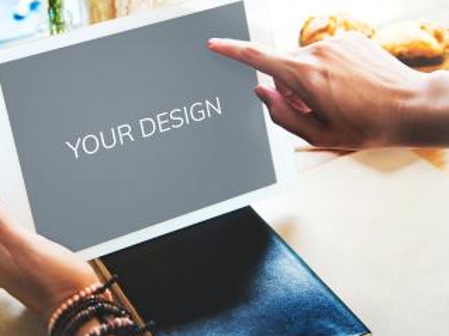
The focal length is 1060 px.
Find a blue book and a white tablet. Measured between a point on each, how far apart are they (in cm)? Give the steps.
Blue book: pixel (232, 294), depth ≈ 70.5 cm
White tablet: pixel (131, 125), depth ≈ 74.0 cm
Difference in the image plane ≈ 12.9 cm
Depth difference = 74.0 − 70.5 = 3.5 cm
Distance = √(difference in the image plane² + depth difference²) = √(12.9² + 3.5²) = 13.4 cm
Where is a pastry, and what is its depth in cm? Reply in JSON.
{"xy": [330, 28], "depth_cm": 91.9}
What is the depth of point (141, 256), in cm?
73.6
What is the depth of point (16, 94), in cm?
72.7
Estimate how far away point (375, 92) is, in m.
0.742
